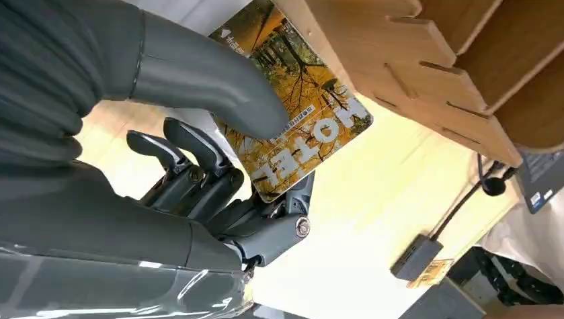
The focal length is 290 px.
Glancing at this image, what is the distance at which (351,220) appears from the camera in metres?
0.32

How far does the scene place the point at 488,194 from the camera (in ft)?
1.30

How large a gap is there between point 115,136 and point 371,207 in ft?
0.86

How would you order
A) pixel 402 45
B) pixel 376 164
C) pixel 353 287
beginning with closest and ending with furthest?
1. pixel 402 45
2. pixel 376 164
3. pixel 353 287

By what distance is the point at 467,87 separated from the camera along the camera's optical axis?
12.5 cm

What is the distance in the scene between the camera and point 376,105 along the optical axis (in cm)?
25.8

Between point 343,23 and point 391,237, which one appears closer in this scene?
point 343,23

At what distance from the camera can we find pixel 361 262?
38.0 cm

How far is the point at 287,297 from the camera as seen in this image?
34.6cm

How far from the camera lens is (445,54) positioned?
0.12m

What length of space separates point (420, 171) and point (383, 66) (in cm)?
20.2

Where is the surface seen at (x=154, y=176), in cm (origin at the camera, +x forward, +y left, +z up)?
(20.2, 8.9, -1.2)

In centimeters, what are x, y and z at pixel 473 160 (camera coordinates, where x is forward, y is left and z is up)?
(37.6, -25.0, -0.2)

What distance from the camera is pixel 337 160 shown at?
0.27 m

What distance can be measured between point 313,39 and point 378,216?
0.22 meters

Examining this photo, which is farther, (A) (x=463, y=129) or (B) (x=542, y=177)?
(B) (x=542, y=177)

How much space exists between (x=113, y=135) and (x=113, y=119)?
11 millimetres

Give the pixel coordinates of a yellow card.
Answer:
(304, 127)
